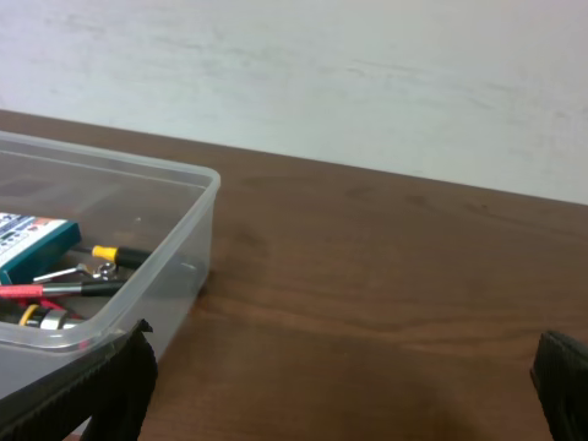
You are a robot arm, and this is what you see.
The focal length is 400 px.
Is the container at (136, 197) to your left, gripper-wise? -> Yes.
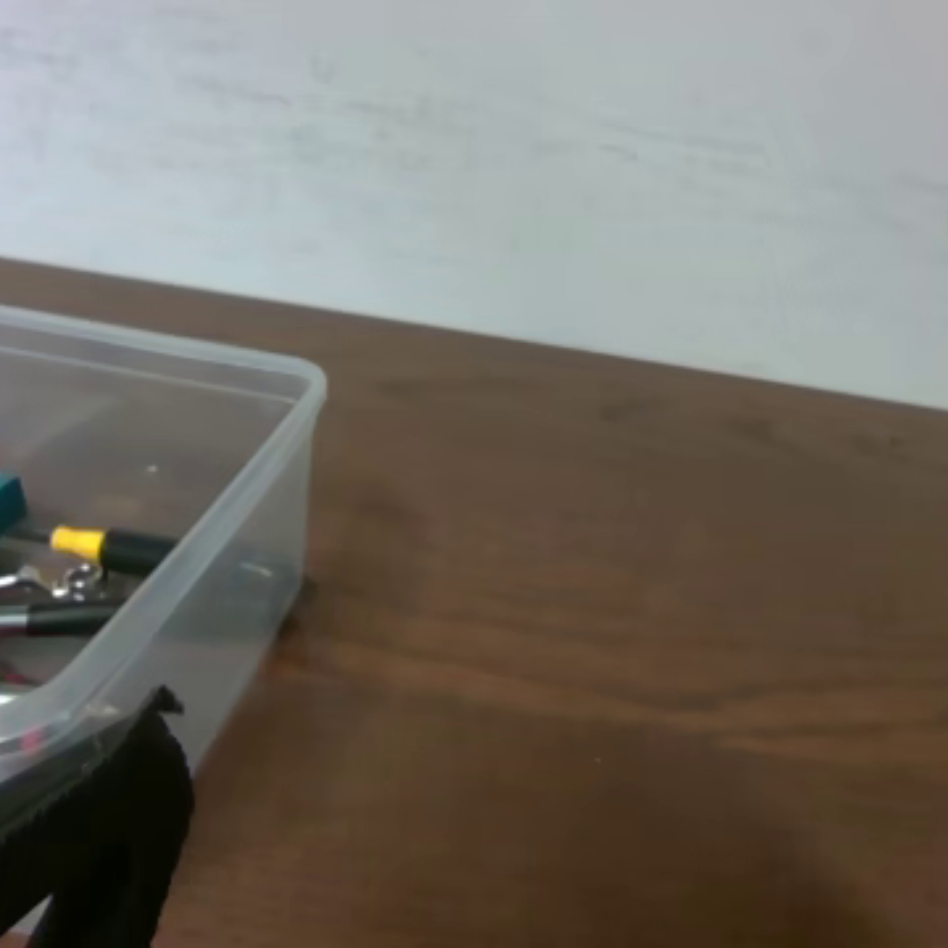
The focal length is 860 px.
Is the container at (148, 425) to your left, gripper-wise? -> Yes.
